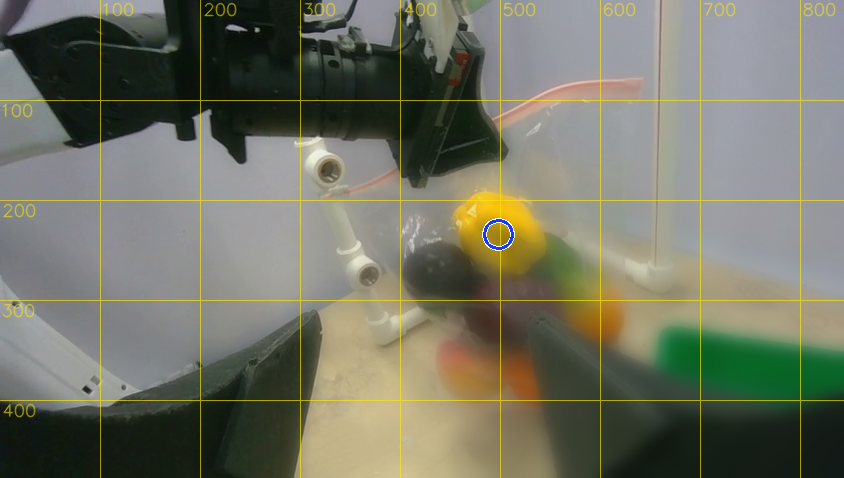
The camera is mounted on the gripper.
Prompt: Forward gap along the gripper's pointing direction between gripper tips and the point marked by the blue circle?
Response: I'd say 17.4 cm.

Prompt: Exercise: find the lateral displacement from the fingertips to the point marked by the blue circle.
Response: Maybe 6.0 cm right.

